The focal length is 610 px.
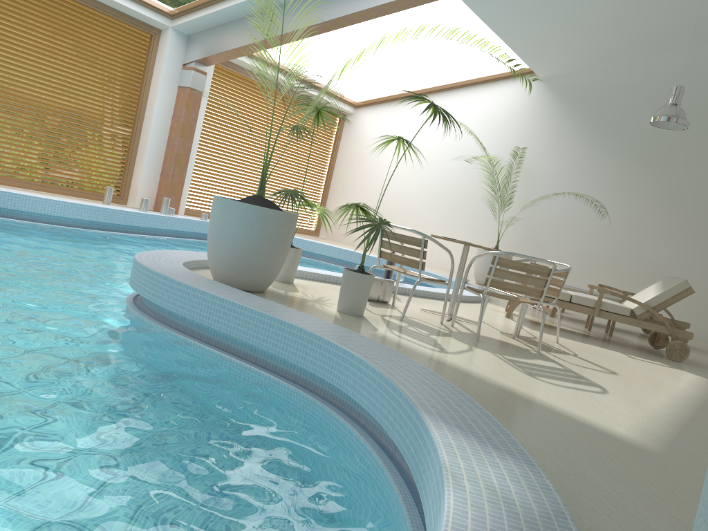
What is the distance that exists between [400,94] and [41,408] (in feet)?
40.4

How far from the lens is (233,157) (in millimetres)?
12488

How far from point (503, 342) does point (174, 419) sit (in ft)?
10.3

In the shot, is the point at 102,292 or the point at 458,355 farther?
the point at 102,292

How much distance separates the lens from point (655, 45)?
10.3 m

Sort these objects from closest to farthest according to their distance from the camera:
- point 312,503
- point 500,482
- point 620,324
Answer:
point 500,482 → point 312,503 → point 620,324

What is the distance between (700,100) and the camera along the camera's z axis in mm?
10401

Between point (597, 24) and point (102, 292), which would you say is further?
point (597, 24)

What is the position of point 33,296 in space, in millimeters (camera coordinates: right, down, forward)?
(-2113, 203, 4043)

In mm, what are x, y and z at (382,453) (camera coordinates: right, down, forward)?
(126, 826, 2689)

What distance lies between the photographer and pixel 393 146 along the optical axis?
13.8 metres

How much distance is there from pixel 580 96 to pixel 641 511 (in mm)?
10830

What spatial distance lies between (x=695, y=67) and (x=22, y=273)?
35.3 ft

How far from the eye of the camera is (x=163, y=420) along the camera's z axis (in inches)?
99.3

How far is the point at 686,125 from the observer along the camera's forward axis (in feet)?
27.2

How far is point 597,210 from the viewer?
11.2m

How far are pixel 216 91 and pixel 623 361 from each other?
9060mm

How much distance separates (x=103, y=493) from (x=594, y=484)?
5.44ft

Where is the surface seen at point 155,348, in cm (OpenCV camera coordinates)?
(-113, 48, 350)

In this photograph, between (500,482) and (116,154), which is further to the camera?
(116,154)

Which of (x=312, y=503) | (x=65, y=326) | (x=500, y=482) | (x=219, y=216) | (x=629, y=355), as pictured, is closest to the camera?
(x=500, y=482)

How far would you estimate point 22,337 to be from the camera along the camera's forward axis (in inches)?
125

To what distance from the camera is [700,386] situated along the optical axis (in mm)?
5062
